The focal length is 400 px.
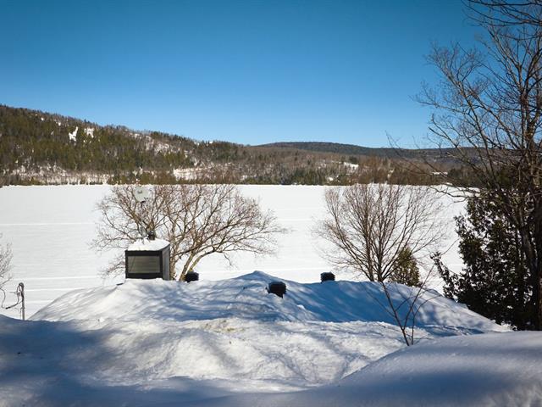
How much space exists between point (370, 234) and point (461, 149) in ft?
28.1

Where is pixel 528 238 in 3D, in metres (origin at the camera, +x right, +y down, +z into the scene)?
(4.39, 0.60, 6.88)

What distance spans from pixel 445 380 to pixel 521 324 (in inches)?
356

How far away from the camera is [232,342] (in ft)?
13.0

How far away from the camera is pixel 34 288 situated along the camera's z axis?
56.0ft

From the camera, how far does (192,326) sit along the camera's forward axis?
512 cm

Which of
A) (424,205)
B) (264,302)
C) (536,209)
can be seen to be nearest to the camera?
(536,209)

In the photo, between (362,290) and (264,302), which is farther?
(362,290)

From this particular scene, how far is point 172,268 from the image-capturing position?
16.6 meters

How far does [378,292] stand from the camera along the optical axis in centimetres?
902

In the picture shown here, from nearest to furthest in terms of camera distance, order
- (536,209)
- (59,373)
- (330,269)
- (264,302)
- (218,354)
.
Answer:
(59,373) < (218,354) < (536,209) < (264,302) < (330,269)

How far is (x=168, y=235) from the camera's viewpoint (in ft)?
60.2

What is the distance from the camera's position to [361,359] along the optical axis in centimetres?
400

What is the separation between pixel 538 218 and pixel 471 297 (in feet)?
18.8

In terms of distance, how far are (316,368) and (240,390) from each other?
4.29 feet

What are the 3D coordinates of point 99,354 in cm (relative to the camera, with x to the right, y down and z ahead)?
(-154, 135, 363)

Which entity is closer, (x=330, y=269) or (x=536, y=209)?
(x=536, y=209)

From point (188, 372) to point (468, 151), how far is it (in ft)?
19.7

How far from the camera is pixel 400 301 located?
8.52 m

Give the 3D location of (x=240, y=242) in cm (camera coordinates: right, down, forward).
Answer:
(-153, 191, 2003)

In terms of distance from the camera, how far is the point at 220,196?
66.1ft

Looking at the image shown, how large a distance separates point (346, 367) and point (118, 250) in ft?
80.7

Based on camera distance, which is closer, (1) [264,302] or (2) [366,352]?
(2) [366,352]
